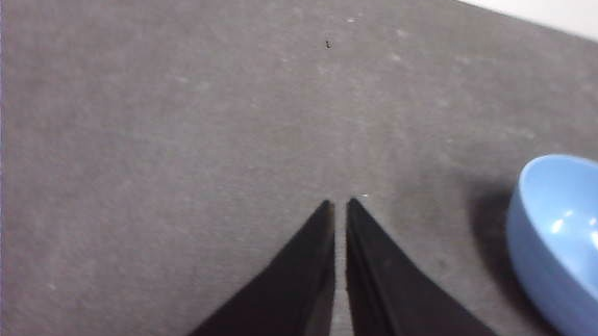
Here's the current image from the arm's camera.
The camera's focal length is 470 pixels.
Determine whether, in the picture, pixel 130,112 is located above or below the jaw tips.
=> Pixel 130,112 appears above the jaw tips in the picture.
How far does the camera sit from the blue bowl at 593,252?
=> Estimated at 0.317 m.
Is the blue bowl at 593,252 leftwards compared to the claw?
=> no
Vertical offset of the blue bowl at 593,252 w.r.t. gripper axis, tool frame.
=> 0.135 m down.
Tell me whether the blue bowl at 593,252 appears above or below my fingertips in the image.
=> The blue bowl at 593,252 appears below the fingertips in the image.
